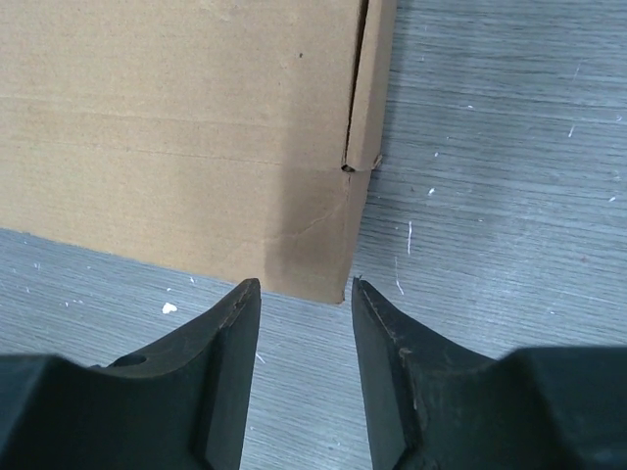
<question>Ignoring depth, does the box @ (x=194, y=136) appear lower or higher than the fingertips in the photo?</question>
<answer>higher</answer>
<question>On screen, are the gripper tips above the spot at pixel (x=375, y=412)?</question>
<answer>yes</answer>
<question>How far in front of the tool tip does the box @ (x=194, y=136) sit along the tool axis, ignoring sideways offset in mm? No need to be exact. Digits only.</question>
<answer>65</answer>
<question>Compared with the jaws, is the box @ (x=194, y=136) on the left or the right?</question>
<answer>left</answer>
